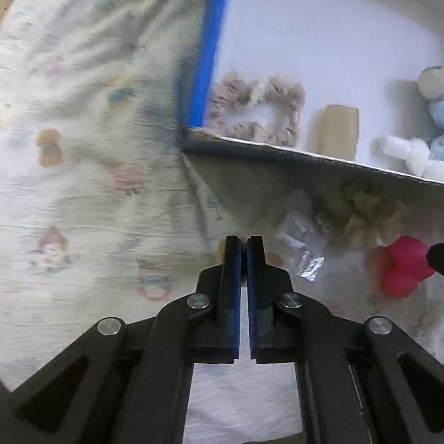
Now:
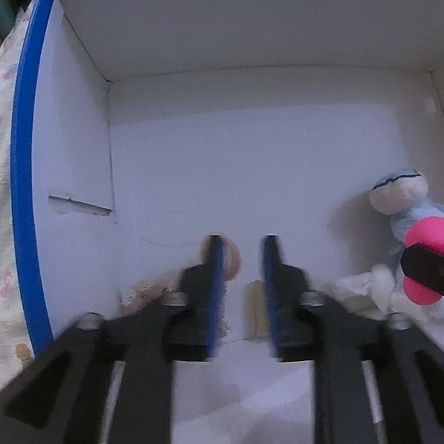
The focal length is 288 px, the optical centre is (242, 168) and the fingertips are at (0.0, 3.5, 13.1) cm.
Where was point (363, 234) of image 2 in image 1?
[407, 111]
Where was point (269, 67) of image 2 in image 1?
out of view
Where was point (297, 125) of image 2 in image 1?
[371, 16]
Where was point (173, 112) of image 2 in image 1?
out of view
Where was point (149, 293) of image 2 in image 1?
[237, 85]
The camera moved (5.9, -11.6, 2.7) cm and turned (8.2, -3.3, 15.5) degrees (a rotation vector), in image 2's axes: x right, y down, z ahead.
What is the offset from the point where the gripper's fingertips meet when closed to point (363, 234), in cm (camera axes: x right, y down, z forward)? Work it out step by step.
Match in image 1: (407, 111)
Lens distortion: too large to triangulate
Depth by eye ≈ 21.2 cm
Right of the camera ≈ 9.7 cm
Down from the camera ≈ 5.3 cm
From the fingertips = (right, down, depth) − fingertips = (9.7, 5.3, 21.2) − (0.0, 3.5, 13.1) = (9.7, 1.8, 8.1) cm
Between the fingers? no
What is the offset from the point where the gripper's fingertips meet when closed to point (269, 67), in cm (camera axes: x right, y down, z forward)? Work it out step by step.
Match in image 1: out of view, so can't triangulate
Depth by eye ≈ 23.3 cm
Right of the camera ≈ 2.3 cm
Down from the camera ≈ -8.5 cm
From the fingertips = (right, down, depth) − fingertips = (2.3, -8.5, 23.3) − (0.0, 3.5, 13.1) = (2.3, -12.0, 10.2) cm
Between the fingers? no
